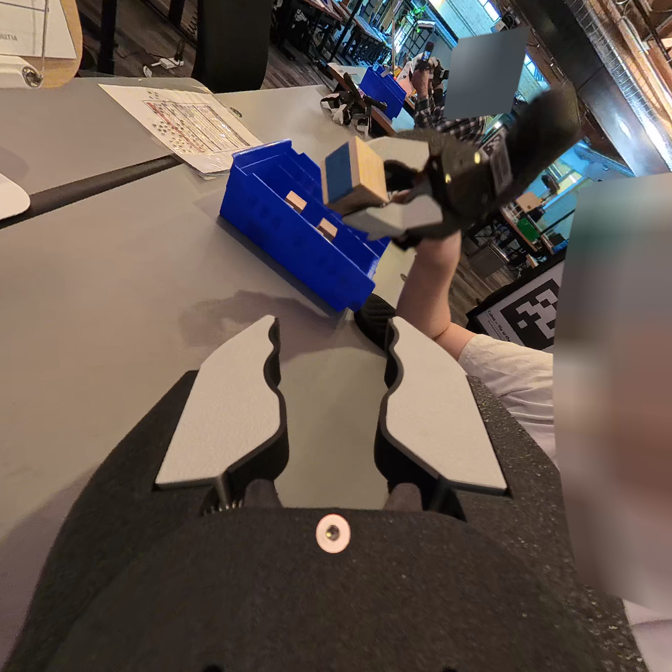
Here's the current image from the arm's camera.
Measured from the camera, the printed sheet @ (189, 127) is 545 mm away.
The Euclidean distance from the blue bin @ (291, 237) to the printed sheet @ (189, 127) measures 338 mm.
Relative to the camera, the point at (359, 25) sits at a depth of 4496 mm.
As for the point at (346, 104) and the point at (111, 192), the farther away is the point at (346, 104).
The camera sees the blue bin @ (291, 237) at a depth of 449 mm.
